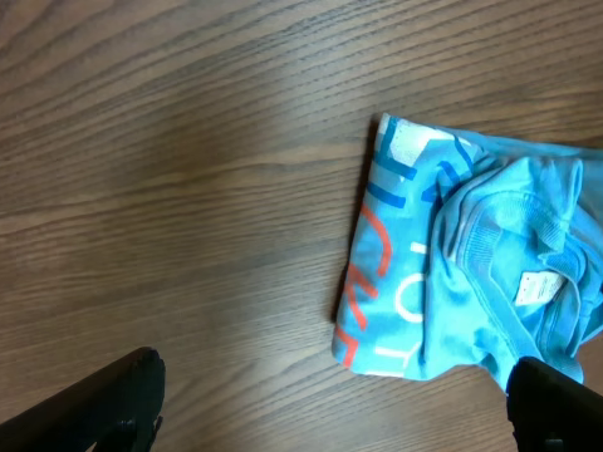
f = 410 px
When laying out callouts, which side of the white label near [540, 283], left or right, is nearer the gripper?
Left

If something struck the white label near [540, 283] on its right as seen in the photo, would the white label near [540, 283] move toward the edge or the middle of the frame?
The middle

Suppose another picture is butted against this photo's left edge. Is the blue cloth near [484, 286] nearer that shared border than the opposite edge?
No

